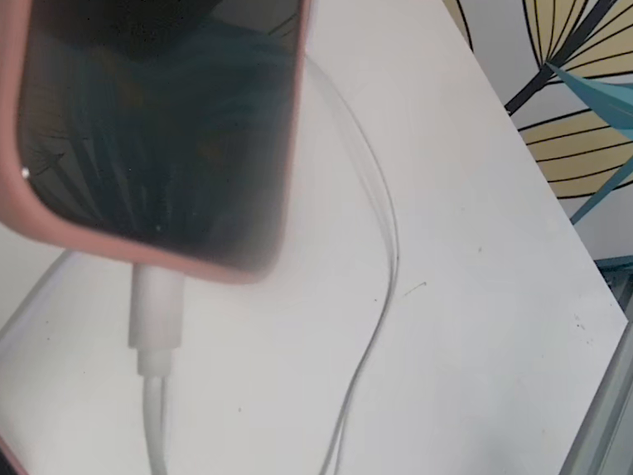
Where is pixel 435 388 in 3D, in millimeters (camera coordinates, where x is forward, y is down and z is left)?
(312, 75, -58)

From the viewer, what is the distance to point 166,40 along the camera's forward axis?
8.8cm

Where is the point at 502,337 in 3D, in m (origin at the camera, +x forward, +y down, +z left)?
(0.360, 0.056, -0.102)

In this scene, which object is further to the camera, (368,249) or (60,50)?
(368,249)

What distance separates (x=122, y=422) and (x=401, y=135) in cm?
22.7

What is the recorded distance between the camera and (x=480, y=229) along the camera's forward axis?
0.375 m

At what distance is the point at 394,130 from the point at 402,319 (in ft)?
0.341

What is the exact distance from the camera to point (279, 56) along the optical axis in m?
0.120

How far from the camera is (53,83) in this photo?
0.069m

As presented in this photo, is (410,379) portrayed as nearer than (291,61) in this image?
No

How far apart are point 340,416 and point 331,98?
157 millimetres

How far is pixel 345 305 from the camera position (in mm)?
285

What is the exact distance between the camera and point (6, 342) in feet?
0.558

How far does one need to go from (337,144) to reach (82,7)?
0.242 meters

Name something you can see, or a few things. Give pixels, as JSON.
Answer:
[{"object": "plug", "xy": [157, 314]}]

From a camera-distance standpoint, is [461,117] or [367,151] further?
[461,117]

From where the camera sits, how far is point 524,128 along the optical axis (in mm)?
493

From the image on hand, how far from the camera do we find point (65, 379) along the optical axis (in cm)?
18.3
